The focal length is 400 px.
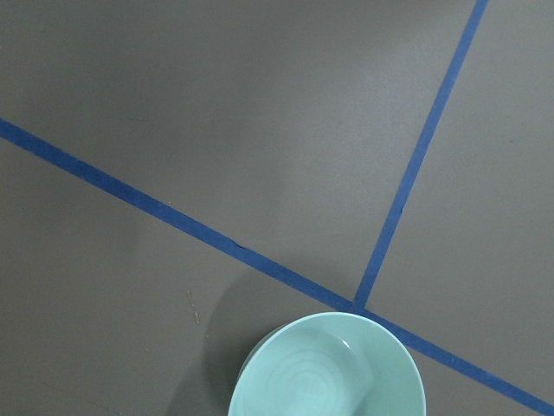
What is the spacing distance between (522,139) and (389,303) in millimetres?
183

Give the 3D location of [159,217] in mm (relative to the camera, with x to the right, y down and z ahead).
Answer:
(-75, 5, 256)

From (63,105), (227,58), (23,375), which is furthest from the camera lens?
(227,58)

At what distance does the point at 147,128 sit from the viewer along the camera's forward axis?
260 mm

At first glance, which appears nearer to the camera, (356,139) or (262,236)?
(262,236)

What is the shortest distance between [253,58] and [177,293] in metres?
0.17

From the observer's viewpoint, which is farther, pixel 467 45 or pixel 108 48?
pixel 467 45

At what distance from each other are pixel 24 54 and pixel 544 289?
41.6cm

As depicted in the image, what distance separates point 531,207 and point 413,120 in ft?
0.41

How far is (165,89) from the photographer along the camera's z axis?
0.871 ft

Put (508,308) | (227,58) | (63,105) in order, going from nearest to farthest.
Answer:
(63,105) → (227,58) → (508,308)

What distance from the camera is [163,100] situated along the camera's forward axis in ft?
0.87

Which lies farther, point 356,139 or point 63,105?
point 356,139

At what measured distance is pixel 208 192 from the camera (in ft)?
0.87

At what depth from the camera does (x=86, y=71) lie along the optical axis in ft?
0.84

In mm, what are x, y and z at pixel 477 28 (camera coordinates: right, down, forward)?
(167, -151, 334)

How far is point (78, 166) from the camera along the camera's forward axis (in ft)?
0.81

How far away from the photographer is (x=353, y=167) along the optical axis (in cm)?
29.4

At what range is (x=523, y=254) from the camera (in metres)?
0.33

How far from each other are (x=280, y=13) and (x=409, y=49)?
10.7cm

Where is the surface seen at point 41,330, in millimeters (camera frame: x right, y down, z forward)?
(-138, 71, 234)

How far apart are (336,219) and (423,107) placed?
117mm

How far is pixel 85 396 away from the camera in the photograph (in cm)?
23.6
